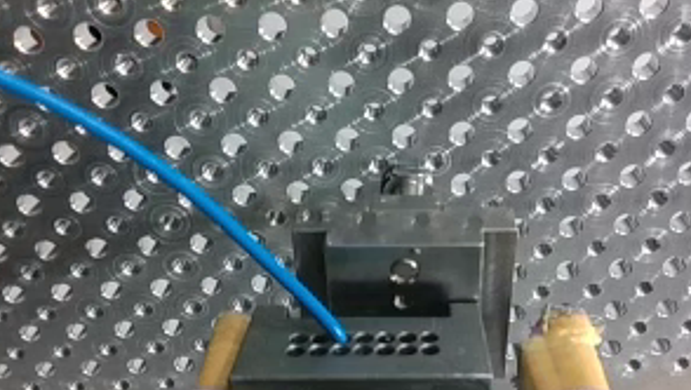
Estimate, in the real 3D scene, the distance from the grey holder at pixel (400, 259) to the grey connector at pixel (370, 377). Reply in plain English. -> Roughly 2.1 cm in a straight line.
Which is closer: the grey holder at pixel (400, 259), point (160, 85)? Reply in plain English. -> It's the grey holder at pixel (400, 259).
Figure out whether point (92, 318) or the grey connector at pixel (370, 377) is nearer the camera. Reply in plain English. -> It's the grey connector at pixel (370, 377).
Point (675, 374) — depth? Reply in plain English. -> Looks like 28.8 cm.
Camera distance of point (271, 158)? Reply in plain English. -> About 25.4 cm from the camera.
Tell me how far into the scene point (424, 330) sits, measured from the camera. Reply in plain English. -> 11.9 cm from the camera.
